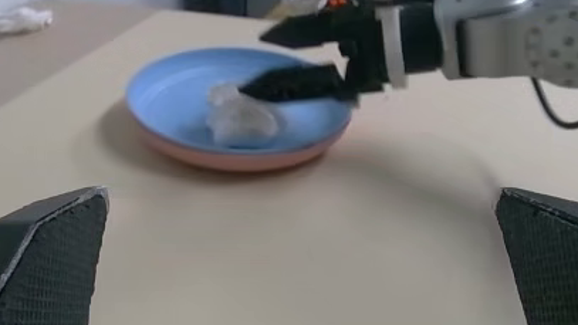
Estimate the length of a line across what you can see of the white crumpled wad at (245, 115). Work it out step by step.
True span ≈ 5.5 cm
Endpoints: (208, 115), (279, 115)
Apparent span = 279 − 208 = 71 px
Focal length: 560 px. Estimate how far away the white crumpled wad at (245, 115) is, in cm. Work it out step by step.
Distance = focal length × true span ÷ apparent span = 560 × 5.5 ÷ 71 = 43.4 cm
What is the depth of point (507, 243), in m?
0.096
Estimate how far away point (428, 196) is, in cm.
39.5
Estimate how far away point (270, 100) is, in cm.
41.3
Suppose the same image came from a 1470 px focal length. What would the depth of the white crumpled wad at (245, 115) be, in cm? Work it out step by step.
Distance = focal length × true span ÷ apparent span = 1470 × 5.5 ÷ 71 = 113.9 cm
